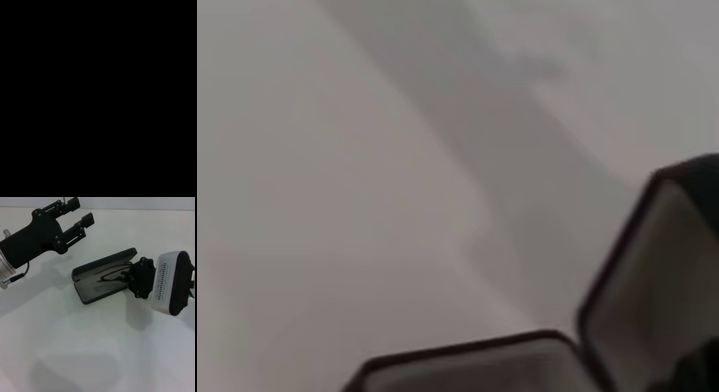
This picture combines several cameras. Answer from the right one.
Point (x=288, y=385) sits 201 millimetres from the camera.
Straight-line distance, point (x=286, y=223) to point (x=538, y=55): 120 millimetres.
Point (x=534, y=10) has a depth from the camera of 339 millimetres.
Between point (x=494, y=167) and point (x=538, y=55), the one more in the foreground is point (x=494, y=167).
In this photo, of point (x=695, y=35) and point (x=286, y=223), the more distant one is point (x=695, y=35).
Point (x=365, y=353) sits 215 millimetres from the camera.
